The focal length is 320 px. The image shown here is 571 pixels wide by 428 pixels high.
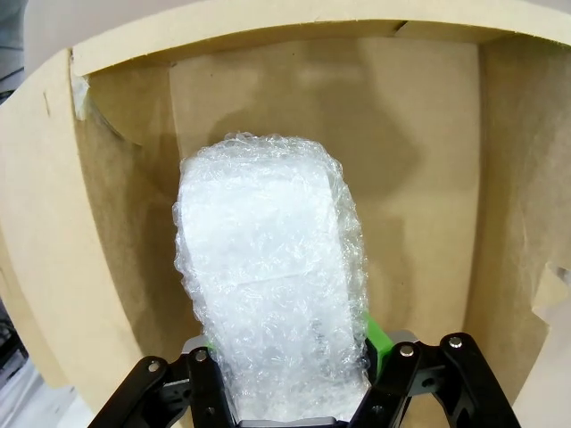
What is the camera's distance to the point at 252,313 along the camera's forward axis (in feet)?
0.319

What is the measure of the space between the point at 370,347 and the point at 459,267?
0.387 feet

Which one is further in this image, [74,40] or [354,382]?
[74,40]

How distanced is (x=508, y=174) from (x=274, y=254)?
13.4 cm

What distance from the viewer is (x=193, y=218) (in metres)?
0.091

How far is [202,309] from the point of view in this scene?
0.097m

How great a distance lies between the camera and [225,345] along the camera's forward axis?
99 millimetres

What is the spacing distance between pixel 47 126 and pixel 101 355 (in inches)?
4.29

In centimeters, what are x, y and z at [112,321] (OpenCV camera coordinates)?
(-7.5, 4.3, 11.9)

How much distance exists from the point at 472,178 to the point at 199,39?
16.5cm

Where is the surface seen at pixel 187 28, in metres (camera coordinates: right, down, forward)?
(-0.030, -0.056, 0.080)

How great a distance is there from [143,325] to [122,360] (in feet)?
0.078

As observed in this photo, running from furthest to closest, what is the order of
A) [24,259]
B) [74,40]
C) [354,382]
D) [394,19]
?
[74,40], [24,259], [354,382], [394,19]

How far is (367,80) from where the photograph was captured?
6.25 inches

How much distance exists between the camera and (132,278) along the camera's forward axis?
4.92 inches

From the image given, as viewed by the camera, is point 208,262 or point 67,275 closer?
point 208,262

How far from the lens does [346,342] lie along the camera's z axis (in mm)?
104

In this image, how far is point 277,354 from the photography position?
0.101 metres

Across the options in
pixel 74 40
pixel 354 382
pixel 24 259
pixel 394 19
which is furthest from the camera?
pixel 74 40

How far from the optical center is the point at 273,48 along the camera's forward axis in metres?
0.156

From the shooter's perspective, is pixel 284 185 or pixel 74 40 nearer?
pixel 284 185

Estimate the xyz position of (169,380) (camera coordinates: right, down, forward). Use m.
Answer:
(-0.040, 0.053, 0.093)

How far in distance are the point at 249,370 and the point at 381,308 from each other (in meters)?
0.128
